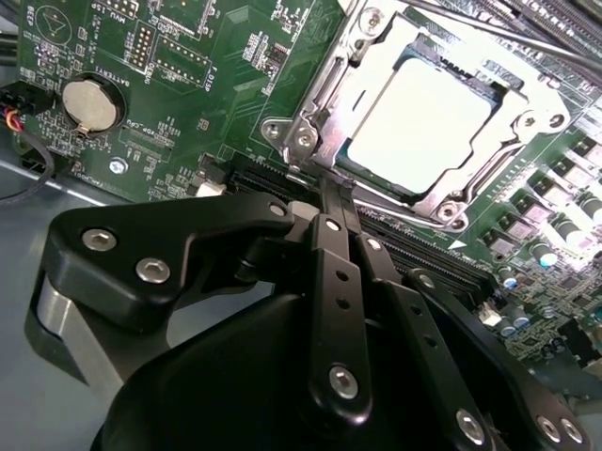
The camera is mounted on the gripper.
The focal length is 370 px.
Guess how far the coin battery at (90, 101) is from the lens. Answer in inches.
5.5
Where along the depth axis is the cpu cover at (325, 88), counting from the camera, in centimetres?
13.3
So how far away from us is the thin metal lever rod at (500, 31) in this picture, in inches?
4.9
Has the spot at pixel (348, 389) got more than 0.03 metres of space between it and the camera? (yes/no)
yes
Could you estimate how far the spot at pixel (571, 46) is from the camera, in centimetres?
12.6
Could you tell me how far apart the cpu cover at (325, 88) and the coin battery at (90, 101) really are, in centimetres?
8.8
